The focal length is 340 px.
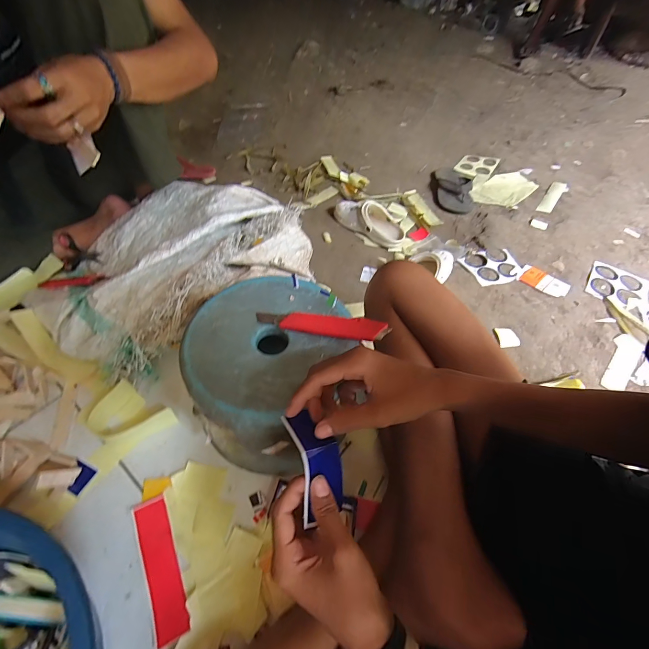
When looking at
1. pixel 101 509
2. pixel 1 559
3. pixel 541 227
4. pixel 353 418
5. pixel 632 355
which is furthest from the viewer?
pixel 541 227

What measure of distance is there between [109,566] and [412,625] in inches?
14.11

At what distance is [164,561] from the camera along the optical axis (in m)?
0.431

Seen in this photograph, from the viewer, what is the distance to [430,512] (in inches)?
15.34

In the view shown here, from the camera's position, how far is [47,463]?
474mm

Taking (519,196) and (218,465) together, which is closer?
(218,465)

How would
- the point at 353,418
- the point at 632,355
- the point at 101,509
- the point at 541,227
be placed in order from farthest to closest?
the point at 541,227, the point at 632,355, the point at 101,509, the point at 353,418

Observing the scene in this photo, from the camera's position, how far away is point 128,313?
1.813 ft

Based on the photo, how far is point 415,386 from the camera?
327 millimetres

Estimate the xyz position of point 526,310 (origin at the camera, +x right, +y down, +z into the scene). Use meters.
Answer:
(0.487, -0.034, 0.830)

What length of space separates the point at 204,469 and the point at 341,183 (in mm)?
1030

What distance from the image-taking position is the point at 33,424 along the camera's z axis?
0.527 meters

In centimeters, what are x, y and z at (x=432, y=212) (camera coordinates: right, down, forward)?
(35.5, -36.6, 112.4)

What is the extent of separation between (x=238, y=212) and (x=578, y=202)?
3.536 ft

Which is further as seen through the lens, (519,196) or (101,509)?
(519,196)

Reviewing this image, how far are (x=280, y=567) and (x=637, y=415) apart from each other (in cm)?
33.6

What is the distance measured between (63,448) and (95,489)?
0.086m

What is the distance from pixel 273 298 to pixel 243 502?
28.5cm

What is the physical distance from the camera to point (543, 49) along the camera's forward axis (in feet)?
6.332

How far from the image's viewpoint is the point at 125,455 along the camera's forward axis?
19.70 inches

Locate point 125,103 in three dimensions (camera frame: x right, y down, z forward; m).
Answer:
(-0.309, -0.343, 0.533)

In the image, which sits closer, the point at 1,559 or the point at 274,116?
the point at 1,559

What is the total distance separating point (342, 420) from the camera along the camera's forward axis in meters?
0.323
